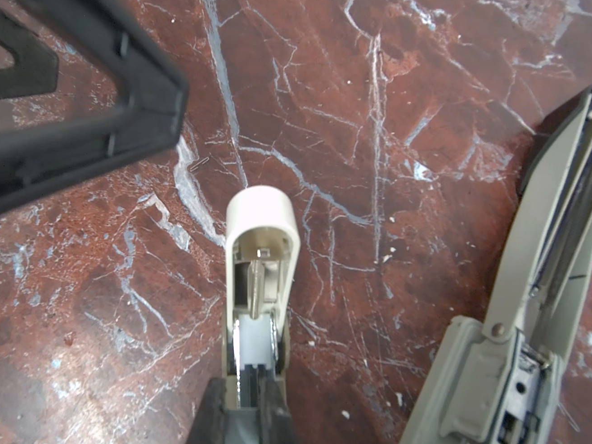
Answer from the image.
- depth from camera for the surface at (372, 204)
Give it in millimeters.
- Looks like 175 millimeters.
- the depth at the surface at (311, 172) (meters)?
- Estimated at 0.173 meters.
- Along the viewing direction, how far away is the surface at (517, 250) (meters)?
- Its depth is about 0.164 meters.
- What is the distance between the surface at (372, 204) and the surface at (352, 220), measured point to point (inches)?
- Around 0.6 inches.
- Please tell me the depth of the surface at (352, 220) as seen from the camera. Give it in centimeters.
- I'd estimate 17.0 centimeters.
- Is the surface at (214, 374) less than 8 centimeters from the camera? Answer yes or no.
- no
